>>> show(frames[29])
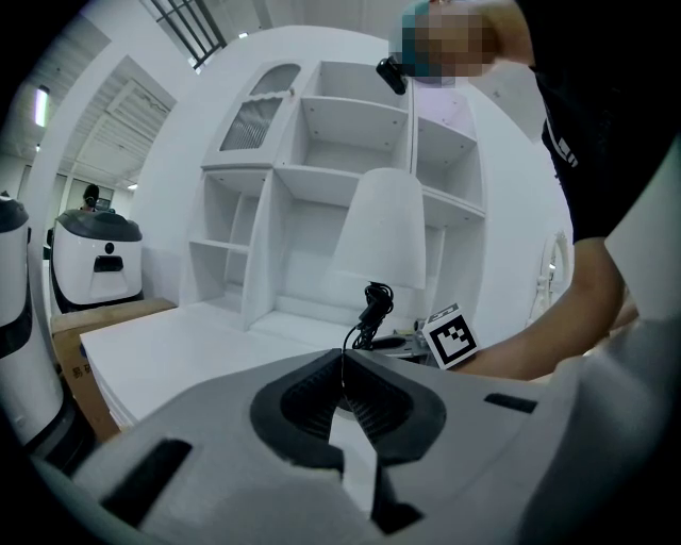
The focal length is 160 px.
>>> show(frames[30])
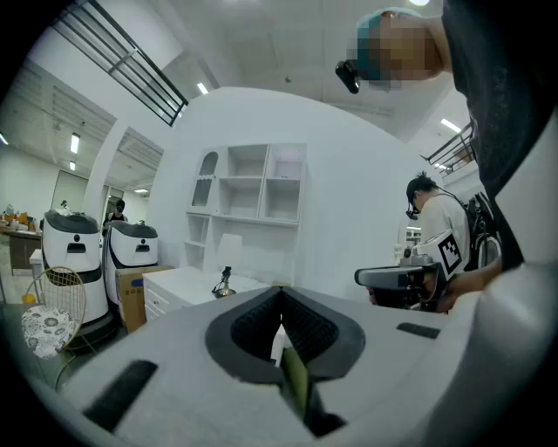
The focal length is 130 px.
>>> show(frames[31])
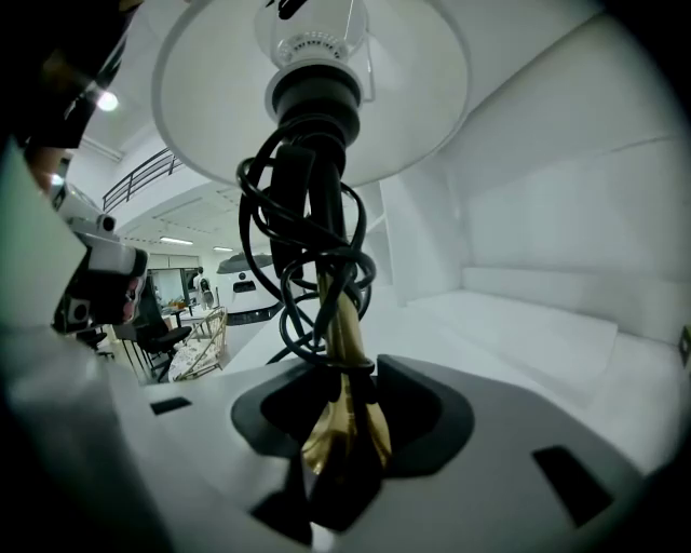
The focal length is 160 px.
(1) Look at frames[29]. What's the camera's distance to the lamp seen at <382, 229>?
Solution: Around 199 millimetres.
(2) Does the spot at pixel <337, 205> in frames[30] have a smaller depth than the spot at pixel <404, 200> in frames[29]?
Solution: No.
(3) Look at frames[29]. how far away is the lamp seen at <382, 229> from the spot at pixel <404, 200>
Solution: Around 56 millimetres.
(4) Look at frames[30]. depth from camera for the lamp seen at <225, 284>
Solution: Around 714 millimetres.
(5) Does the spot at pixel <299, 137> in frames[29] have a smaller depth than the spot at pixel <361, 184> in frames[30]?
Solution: Yes.
